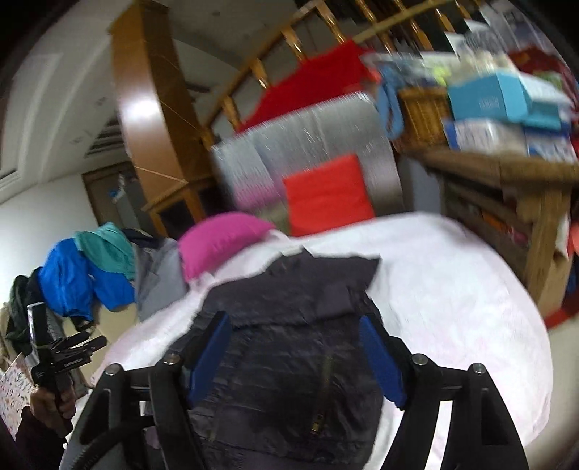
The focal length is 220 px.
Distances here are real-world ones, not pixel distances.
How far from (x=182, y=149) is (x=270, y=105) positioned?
56.1 centimetres

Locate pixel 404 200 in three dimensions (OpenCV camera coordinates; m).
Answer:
(0.606, -0.294, 1.085)

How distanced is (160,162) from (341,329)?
50.19 inches

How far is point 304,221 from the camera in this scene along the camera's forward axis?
1018 mm

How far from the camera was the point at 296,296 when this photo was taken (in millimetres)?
478

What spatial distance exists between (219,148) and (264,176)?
323mm

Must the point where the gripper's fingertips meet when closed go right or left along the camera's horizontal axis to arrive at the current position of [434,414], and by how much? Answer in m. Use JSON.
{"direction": "right", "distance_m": 0.041}

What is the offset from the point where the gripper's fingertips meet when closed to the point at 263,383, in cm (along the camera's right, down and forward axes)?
(-5.1, 18.0, 19.5)

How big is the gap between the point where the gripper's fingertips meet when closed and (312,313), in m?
0.32

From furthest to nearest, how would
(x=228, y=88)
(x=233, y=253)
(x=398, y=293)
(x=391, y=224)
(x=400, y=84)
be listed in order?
(x=228, y=88) > (x=233, y=253) > (x=391, y=224) > (x=400, y=84) > (x=398, y=293)

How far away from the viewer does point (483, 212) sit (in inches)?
28.37

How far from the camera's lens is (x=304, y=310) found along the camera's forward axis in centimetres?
44.2

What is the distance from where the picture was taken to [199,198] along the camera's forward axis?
115.6cm

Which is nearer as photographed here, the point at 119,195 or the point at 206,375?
the point at 206,375

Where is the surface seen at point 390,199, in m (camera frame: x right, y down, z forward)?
(0.510, -0.292, 1.073)

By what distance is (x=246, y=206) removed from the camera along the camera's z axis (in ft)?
4.28

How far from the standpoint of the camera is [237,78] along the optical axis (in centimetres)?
97.3

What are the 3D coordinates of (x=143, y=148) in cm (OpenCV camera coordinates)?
(-92.2, -64.9, 101.5)

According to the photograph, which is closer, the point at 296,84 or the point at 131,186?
the point at 296,84

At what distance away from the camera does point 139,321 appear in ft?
2.50

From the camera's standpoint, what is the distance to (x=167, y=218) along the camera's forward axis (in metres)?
1.22

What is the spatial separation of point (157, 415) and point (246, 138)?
1264 mm

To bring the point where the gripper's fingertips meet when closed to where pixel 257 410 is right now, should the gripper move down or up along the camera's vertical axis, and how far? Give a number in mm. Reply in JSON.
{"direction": "down", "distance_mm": 201}

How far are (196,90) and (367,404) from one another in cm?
463.7

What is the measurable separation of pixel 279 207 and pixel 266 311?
2.894ft

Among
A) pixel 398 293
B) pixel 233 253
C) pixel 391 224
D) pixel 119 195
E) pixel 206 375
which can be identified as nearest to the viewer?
pixel 206 375
